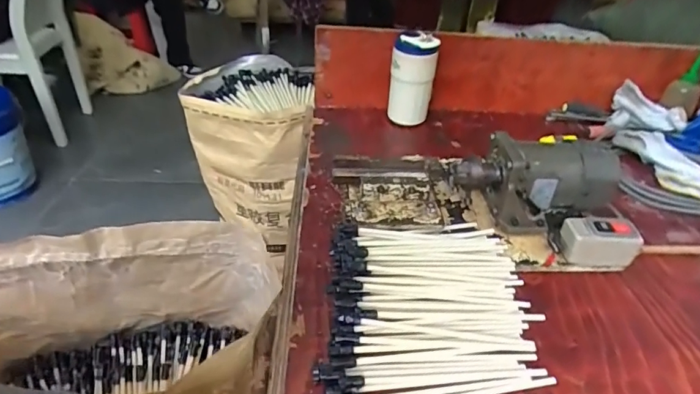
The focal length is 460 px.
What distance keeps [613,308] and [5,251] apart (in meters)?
0.70

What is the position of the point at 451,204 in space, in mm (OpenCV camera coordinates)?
(146, 10, 663)

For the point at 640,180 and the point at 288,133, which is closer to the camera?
the point at 640,180

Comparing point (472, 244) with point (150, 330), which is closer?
point (472, 244)

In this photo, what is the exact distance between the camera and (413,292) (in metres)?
0.51

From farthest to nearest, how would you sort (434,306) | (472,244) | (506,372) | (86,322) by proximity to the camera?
(86,322) → (472,244) → (434,306) → (506,372)

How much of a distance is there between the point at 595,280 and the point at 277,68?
83.3 centimetres

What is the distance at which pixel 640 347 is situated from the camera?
482 millimetres

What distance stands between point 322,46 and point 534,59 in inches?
15.40

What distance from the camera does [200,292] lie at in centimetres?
68.8

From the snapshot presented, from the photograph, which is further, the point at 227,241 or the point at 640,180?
the point at 640,180

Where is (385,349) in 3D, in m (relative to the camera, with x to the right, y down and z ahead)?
(0.035, 0.151, 0.457)

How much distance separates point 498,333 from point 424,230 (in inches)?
6.17

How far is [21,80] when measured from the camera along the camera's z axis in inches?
79.82

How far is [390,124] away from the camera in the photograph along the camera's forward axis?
867 millimetres

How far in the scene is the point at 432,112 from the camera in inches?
35.84

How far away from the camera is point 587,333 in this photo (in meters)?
0.49

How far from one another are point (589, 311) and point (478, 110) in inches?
19.86

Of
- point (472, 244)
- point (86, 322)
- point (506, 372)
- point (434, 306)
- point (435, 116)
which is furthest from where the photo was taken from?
point (435, 116)

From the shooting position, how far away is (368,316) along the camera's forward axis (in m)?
0.47

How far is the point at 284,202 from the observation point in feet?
3.50

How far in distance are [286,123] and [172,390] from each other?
0.59m

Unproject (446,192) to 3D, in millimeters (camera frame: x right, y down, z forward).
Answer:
(143, -7, 685)
